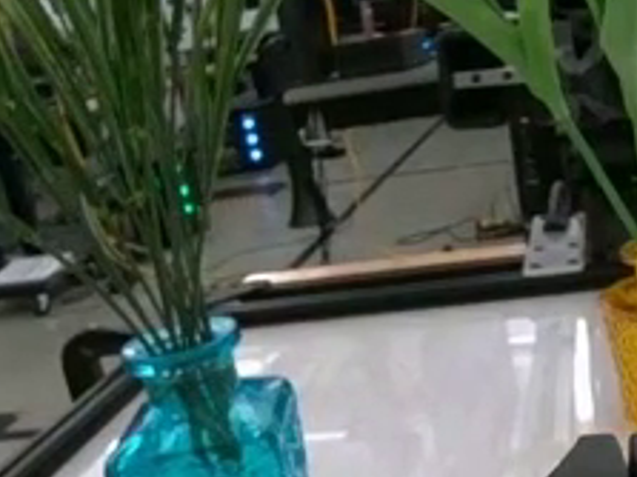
Check whether the distance from the camera to point x=615, y=384 is below 30 cm. Return a boolean. false
Find the distance between point x=132, y=38 and point x=567, y=378. Tell me briefly. 36.2 cm or so.
Looking at this photo, what's the depth of point x=332, y=127? Tell me briefly. Close to 150.1 cm.
what depth is point x=441, y=475 at
Tell me briefly. Its depth is about 49.2 cm.
What's the depth to point x=15, y=104? Tell me briefly. Point x=15, y=104 sits about 33.1 cm away.
What depth would a depth sensor at the camera report for point x=495, y=298? Tell me briefly. It's 76.3 cm away.
43 cm: is point x=567, y=378 farther than that from the camera? Return a boolean. true
Work out how far point x=15, y=104 is from point x=332, y=127. Tell me briefly. Best guess: 118.4 cm.
